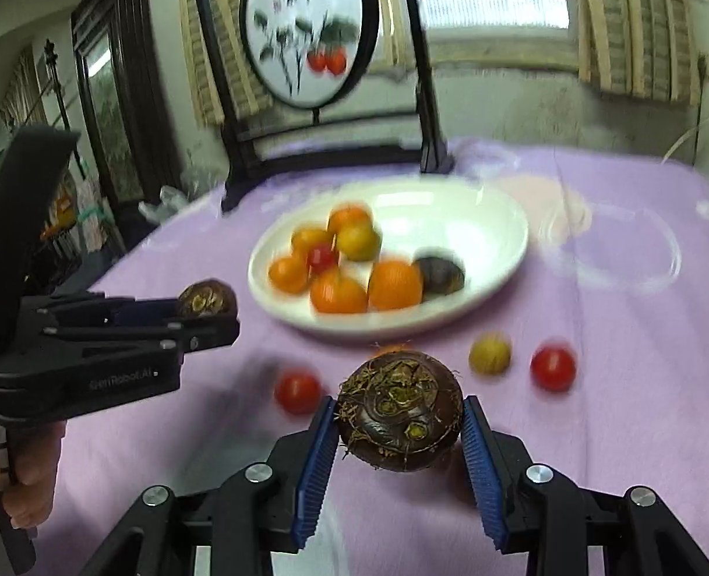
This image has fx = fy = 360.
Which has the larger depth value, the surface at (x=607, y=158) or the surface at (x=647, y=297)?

the surface at (x=607, y=158)

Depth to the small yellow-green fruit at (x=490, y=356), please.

20.4 cm

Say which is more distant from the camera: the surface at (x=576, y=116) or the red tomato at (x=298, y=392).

the surface at (x=576, y=116)

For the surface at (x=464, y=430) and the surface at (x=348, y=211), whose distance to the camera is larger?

the surface at (x=348, y=211)

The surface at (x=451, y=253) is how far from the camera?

31.9 cm

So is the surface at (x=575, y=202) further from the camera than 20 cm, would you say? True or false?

true

